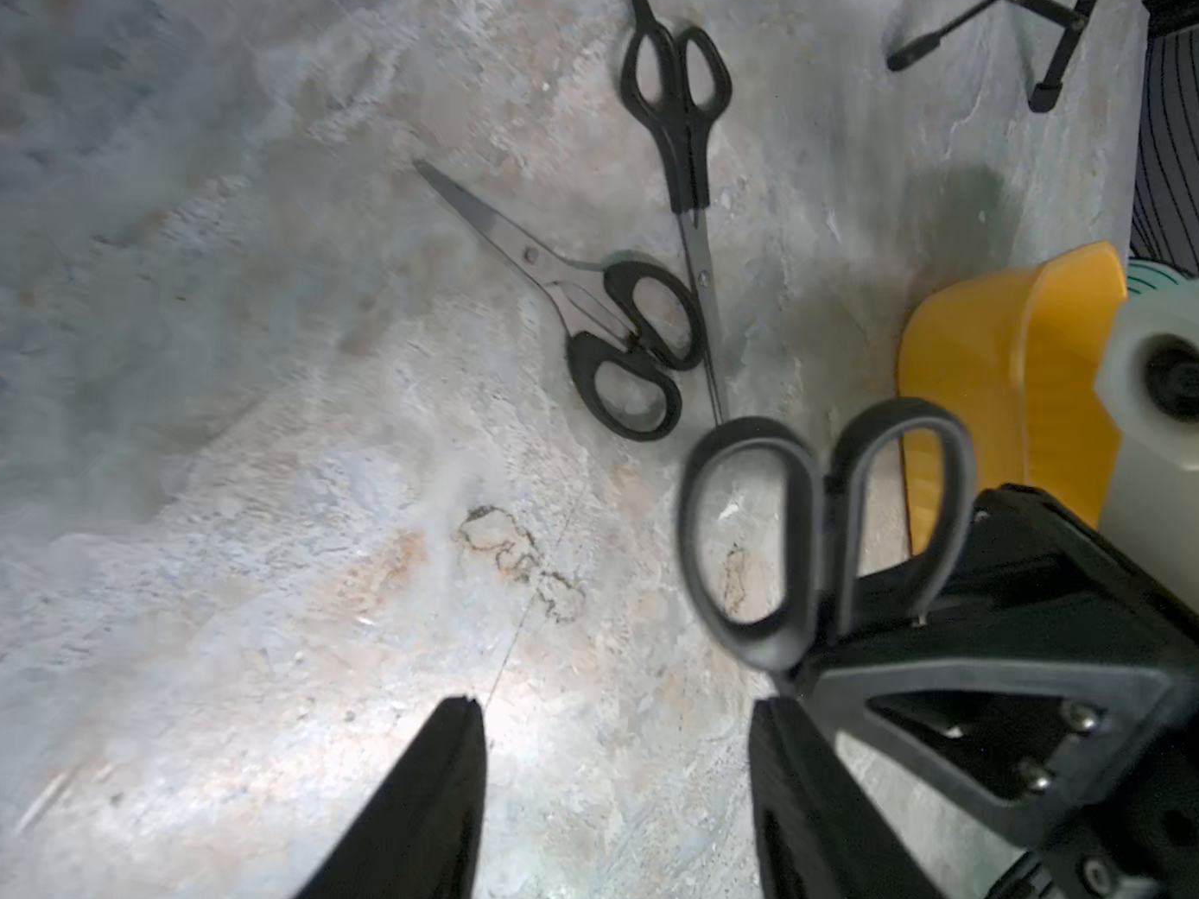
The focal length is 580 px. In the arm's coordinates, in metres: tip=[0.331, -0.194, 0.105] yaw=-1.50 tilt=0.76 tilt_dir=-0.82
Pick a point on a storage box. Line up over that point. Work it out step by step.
Storage box: pixel (1010, 374)
Going straight down, the gripper lands at: (426, 575)
Gap right in the picture ≈ 0.248 m
Gap up in the picture ≈ 0.057 m
Picture right, in the arm's axes = (cos(yaw), sin(yaw)) = (cos(-1.50), sin(-1.50)) = (0.071, -0.997)
Picture up, in the arm's axes = (-sin(yaw), cos(yaw)) = (0.997, 0.071)
Move = gap right · picture right + gap up · picture up = 0.248 · (0.071, -0.997) + 0.057 · (0.997, 0.071) = (0.074, -0.243) m
New position = tip + move = (0.331, -0.194) + (0.074, -0.243) = (0.405, -0.437) m
Distance to move = √(0.074² + (-0.243)²) = 0.254 m
Already lined up (within 0.02 m)? 0.254 ≥ 0.02, so no
